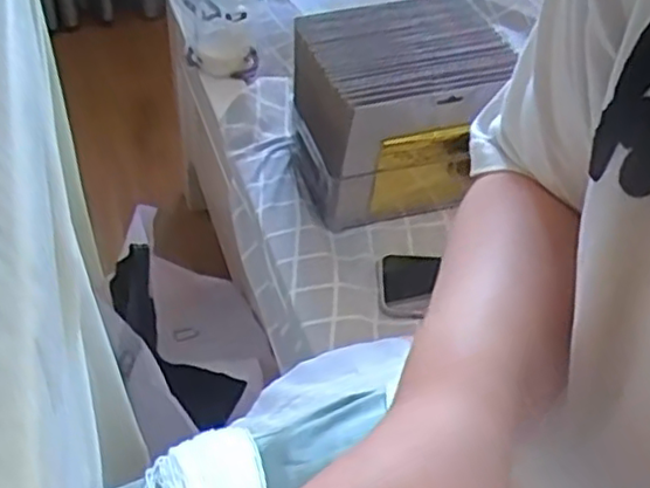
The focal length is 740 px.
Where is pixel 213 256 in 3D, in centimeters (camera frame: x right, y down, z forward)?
(-20.5, 2.3, 136.8)

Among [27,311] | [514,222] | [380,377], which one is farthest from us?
[380,377]

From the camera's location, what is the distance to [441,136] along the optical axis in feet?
2.348

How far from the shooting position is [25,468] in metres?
0.176

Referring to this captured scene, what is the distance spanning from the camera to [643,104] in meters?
0.234

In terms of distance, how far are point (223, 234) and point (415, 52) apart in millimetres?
754

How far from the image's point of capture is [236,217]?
0.799 meters

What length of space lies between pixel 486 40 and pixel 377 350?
340 millimetres

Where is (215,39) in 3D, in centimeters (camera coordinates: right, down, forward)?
(-13.4, -25.2, 90.9)

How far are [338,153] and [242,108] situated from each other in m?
0.129

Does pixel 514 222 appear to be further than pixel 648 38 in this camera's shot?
Yes

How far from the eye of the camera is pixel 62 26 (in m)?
1.828

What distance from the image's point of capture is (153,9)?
197.3 centimetres

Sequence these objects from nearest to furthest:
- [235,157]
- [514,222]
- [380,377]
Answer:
[514,222]
[380,377]
[235,157]

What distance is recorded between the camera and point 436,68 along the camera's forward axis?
0.681 meters

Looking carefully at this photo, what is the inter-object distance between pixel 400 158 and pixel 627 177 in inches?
18.97

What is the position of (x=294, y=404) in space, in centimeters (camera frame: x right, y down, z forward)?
(-2.3, 11.8, 55.1)

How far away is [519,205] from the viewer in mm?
358

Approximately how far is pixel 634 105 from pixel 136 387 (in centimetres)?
66.4

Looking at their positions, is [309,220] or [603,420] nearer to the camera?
[603,420]

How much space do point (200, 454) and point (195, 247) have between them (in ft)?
3.125

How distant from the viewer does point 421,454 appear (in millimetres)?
217
